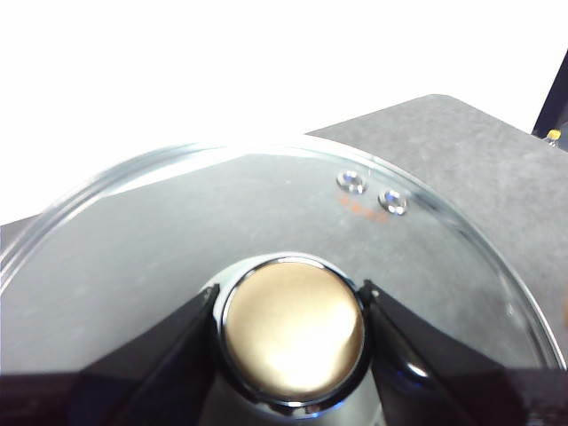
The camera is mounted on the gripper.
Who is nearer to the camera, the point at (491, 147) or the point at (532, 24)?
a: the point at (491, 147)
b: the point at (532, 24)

a

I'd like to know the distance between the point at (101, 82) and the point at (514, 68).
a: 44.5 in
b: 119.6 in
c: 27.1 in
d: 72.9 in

a

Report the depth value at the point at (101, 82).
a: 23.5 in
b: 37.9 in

a

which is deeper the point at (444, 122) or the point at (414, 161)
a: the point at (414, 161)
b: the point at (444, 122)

b

